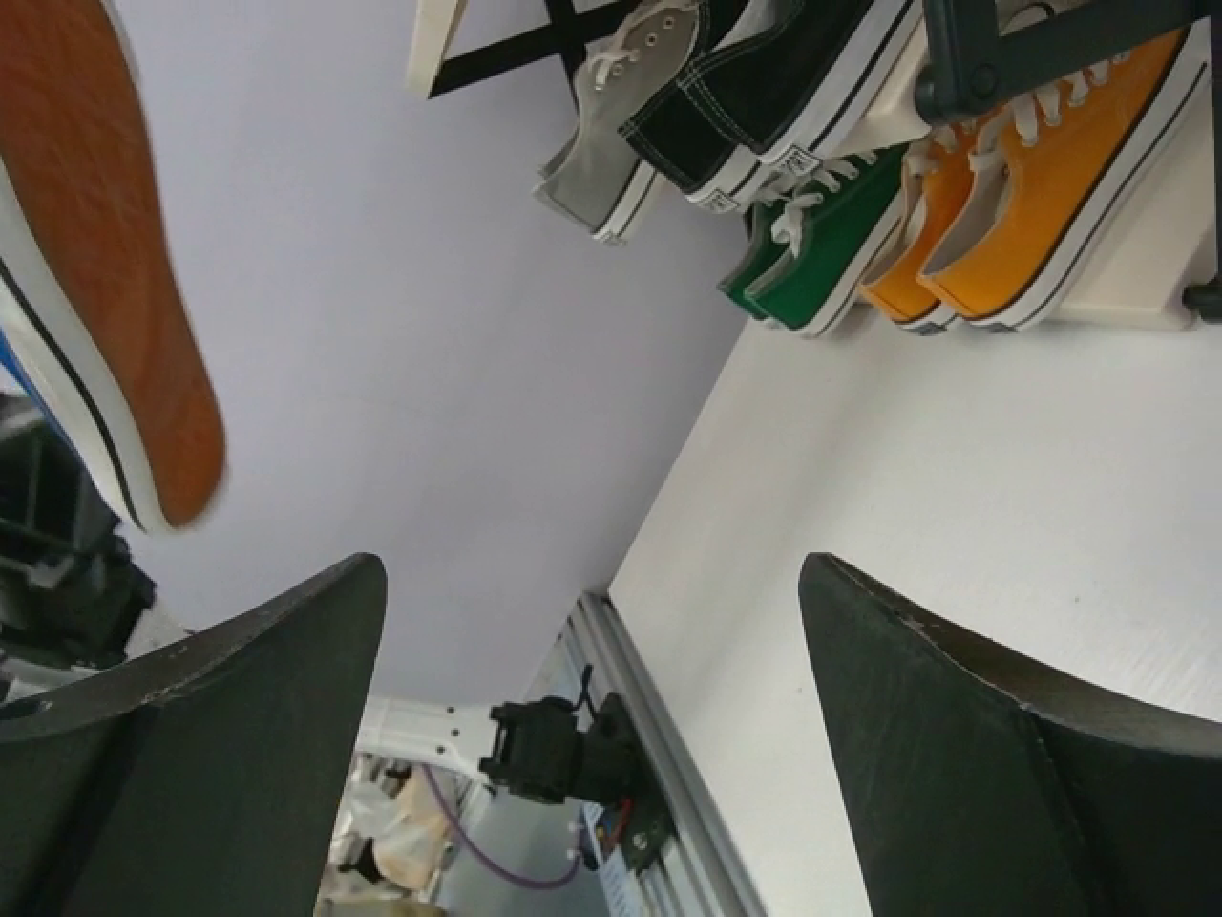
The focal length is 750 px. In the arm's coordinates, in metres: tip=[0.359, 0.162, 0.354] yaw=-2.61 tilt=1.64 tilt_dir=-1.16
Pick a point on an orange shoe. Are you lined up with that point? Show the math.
Orange shoe: pixel (1066, 151)
Going straight down, the gripper lands: right of the picture
Error right in the picture ≈ 0.112 m (measured in the arm's xy plane; from this camera angle, the point appears left of the landing spot)
Error up in the picture ≈ 0.345 m
Picture right, in the arm's axes = (cos(yaw), sin(yaw)) = (cos(-2.61), sin(-2.61)) = (-0.862, -0.507)
Picture up, in the arm's axes = (-sin(yaw), cos(yaw)) = (0.507, -0.862)
Move = error right × picture right + error up × picture up = 0.112 × (-0.862, -0.507) + 0.345 × (0.507, -0.862) = (0.078, -0.354) m
New position = tip + move = (0.359, 0.162) + (0.078, -0.354) = (0.437, -0.192) m
Distance to move = √(0.078² + (-0.354)²) = 0.362 m
Lined up (within 0.02 m)? 0.362 ≥ 0.02, so no
